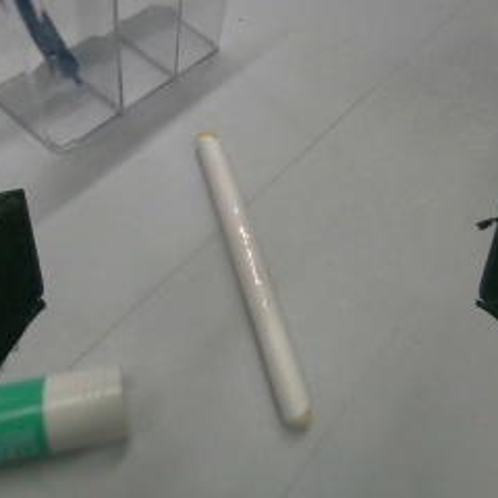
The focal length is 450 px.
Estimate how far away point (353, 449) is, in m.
0.17
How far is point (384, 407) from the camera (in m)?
0.18
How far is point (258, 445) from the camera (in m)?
0.17
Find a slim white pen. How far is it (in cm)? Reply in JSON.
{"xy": [281, 360], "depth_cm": 18.0}
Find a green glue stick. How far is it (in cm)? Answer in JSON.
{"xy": [54, 413], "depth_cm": 14.3}
